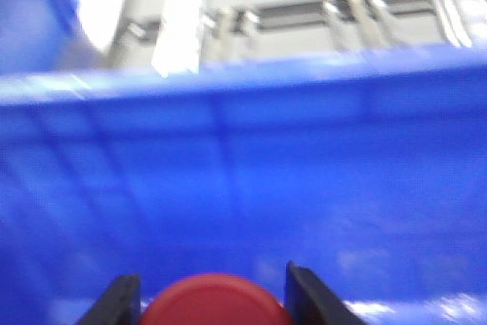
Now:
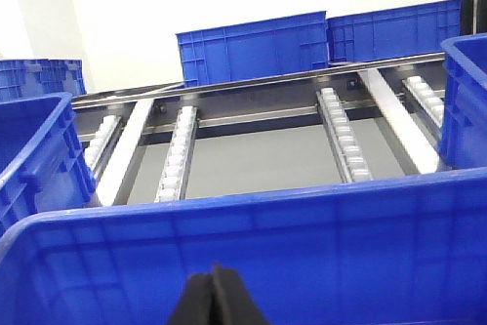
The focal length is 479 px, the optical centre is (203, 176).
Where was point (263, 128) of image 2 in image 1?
out of view
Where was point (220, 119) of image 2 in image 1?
out of view
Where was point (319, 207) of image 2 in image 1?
out of view
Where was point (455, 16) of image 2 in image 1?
out of view
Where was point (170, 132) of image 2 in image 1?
out of view
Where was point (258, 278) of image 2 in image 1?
[347, 185]
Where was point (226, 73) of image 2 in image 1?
out of view
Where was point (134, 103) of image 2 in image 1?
out of view
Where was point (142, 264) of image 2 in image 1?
[160, 164]
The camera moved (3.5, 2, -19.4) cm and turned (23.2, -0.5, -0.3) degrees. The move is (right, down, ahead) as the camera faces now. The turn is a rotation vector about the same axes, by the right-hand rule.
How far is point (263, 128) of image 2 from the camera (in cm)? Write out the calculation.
In image 1: out of view, so can't triangulate
Depth by eye ≈ 104.8 cm
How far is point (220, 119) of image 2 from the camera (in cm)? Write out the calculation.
In image 1: out of view, so can't triangulate
Depth by eye ≈ 107.7 cm
